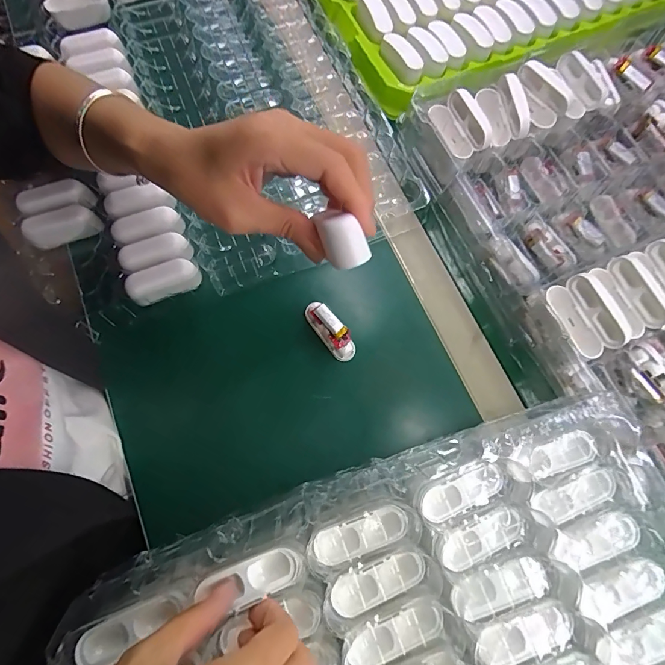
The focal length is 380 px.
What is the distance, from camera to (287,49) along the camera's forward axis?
45.6 centimetres

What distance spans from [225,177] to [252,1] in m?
0.408

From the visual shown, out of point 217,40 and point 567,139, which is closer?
point 567,139

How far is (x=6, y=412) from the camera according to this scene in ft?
0.693

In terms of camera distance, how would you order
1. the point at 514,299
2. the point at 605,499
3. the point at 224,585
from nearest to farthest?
the point at 224,585 → the point at 605,499 → the point at 514,299

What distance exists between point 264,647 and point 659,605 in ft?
0.856

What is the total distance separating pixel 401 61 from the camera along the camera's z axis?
1.362ft

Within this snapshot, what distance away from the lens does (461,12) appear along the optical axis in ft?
1.489

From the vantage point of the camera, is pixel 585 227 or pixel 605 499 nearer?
pixel 605 499

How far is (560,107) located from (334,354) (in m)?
0.323

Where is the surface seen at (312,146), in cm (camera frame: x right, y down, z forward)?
(-1.0, -9.9, 20.4)

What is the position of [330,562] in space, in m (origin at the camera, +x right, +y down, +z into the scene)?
(-0.001, 0.153, 0.255)

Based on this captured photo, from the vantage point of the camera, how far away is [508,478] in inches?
10.51

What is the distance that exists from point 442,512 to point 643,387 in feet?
0.664

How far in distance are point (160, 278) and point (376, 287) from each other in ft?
0.783

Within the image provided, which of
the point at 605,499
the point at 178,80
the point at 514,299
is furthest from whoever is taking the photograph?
the point at 178,80

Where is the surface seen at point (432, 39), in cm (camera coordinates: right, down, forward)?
(11.2, -32.8, 42.7)

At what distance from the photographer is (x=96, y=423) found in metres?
0.312

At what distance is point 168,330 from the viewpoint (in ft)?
1.512

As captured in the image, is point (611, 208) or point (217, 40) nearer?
point (611, 208)

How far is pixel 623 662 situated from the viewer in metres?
0.246

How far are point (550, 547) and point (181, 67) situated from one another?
595 mm

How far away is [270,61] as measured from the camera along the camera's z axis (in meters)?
0.439
